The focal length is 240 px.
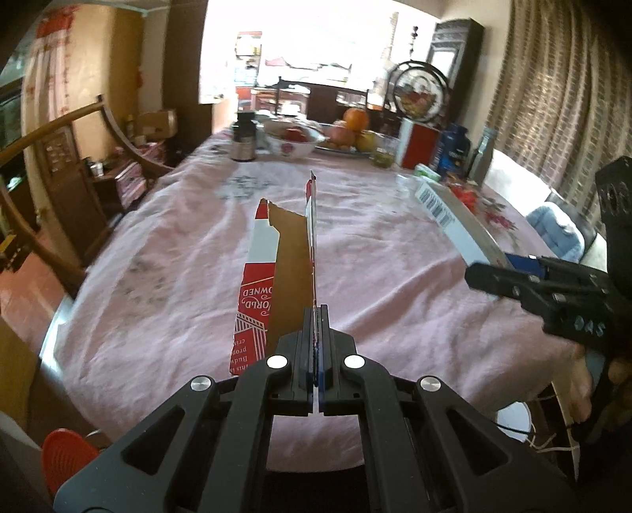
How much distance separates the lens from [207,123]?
1.935m

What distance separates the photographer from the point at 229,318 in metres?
0.204

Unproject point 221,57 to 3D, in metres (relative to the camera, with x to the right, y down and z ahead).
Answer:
(-1.166, -2.385, 2.092)

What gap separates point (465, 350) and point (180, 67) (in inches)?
104.39

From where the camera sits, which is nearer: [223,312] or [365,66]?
[223,312]

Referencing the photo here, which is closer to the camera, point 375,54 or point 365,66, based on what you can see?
point 375,54

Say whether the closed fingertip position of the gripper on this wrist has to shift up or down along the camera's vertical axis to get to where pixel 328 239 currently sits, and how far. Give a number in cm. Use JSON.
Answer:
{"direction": "up", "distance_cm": 5.1}

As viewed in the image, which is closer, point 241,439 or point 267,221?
point 241,439

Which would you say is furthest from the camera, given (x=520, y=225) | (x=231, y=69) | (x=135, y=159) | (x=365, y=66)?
(x=365, y=66)

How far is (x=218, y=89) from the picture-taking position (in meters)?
2.351

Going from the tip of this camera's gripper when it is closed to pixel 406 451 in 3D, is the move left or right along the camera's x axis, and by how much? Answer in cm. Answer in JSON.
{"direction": "right", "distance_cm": 2.1}

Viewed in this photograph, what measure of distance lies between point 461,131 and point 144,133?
7.828 ft

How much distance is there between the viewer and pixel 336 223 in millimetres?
352

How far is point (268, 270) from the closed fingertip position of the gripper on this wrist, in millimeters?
37

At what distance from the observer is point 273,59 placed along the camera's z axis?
3.656 m

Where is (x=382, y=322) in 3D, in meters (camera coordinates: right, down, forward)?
(0.065, 0.069, 0.226)

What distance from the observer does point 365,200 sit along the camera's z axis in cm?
42.8

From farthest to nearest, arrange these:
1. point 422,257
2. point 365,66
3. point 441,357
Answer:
1. point 365,66
2. point 422,257
3. point 441,357

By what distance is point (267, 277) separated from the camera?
0.443 ft

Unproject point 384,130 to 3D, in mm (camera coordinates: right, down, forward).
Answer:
(224, -403, 707)

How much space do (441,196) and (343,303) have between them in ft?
0.462

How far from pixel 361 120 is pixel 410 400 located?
0.694m

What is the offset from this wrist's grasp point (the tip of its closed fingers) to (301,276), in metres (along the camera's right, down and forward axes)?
(-0.008, -0.021, 0.007)

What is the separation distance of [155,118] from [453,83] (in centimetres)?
252.7

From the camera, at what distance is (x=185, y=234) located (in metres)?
0.278

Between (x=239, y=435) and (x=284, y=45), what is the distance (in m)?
5.369

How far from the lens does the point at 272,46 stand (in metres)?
3.458
